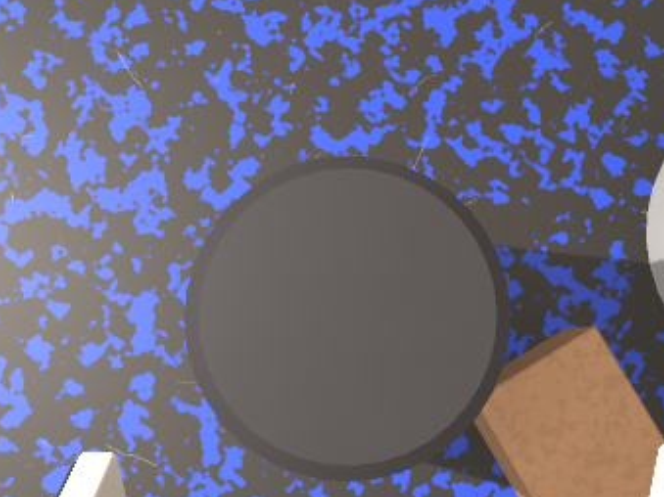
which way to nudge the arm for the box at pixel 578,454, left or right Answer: For the box at pixel 578,454, it's right.
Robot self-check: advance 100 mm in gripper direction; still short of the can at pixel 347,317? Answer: No
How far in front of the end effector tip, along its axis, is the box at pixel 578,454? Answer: Approx. 9.2 cm.
